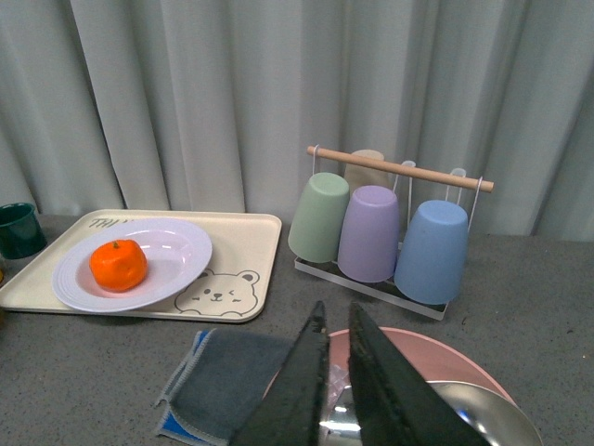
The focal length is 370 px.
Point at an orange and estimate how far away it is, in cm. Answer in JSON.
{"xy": [118, 264], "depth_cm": 50.6}
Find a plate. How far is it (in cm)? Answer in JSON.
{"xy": [176, 246], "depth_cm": 62.0}
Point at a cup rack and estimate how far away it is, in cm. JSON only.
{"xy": [386, 292], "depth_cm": 51.5}
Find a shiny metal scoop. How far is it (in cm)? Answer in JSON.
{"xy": [496, 417], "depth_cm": 26.0}
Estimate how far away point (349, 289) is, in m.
0.544
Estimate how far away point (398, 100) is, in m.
0.568
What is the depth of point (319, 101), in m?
0.577
